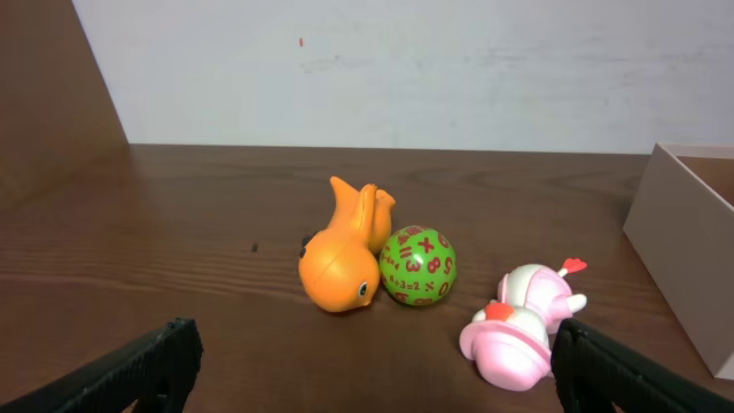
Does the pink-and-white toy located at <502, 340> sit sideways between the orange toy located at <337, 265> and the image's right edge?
Yes
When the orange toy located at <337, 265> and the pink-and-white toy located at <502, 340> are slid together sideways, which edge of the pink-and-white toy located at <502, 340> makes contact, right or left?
Left
